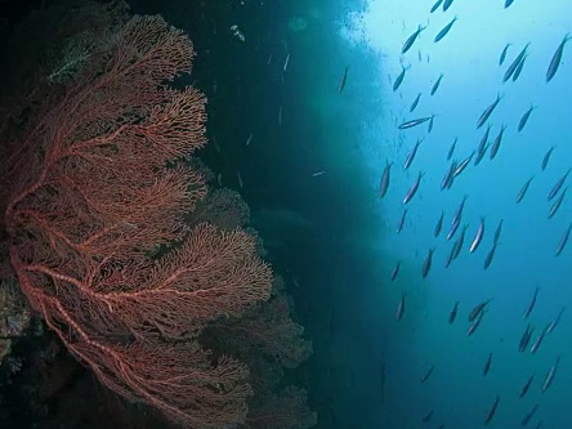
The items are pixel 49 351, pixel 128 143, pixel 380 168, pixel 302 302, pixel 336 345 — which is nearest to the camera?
pixel 128 143

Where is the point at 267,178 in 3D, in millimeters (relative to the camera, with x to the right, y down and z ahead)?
(-593, -1131, 17609)

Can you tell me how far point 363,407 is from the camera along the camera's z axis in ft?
85.6

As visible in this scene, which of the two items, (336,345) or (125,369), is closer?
(125,369)

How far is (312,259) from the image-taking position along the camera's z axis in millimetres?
20083

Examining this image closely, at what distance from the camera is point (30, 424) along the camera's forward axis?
14.0ft

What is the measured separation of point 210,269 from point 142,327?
650mm

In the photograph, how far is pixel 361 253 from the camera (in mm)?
23839

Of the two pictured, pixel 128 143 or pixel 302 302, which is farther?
pixel 302 302

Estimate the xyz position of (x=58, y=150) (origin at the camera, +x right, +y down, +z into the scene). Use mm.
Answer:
(-1508, -428, 3630)

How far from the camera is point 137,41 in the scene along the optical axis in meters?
3.78

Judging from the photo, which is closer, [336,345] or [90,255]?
[90,255]

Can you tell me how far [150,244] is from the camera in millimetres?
3638

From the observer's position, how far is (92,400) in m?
5.11

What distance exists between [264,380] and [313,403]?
1321cm

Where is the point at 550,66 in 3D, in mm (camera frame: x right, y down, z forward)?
(4482, -2517, 9862)

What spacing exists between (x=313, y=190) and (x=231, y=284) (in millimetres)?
16181

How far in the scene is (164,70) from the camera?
148 inches

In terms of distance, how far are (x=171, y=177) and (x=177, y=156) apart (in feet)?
0.55

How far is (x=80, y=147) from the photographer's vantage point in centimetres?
361

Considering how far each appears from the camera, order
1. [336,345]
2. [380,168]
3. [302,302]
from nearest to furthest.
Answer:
[302,302]
[336,345]
[380,168]

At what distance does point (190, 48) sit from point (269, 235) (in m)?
14.3

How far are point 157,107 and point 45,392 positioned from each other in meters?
2.73
